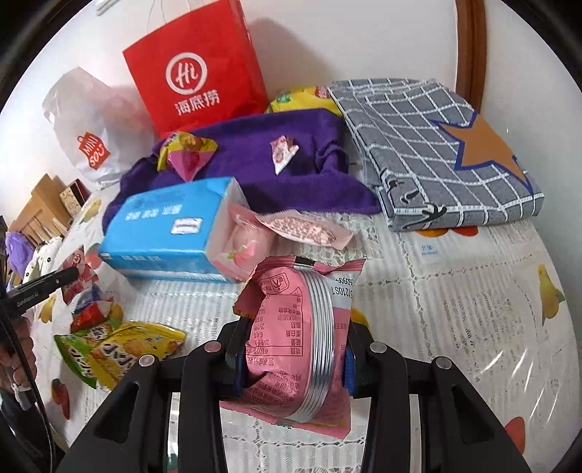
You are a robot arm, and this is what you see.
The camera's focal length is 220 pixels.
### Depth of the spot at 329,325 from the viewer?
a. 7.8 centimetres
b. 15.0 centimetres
a

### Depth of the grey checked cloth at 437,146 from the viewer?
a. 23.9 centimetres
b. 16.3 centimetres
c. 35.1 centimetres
a

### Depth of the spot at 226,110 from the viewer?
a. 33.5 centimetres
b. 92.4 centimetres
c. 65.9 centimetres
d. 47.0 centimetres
a

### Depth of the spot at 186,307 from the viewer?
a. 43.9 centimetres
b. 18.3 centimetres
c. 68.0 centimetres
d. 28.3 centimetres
b

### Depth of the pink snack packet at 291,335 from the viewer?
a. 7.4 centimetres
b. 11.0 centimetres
a

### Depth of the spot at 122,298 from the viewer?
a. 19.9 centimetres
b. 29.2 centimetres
a

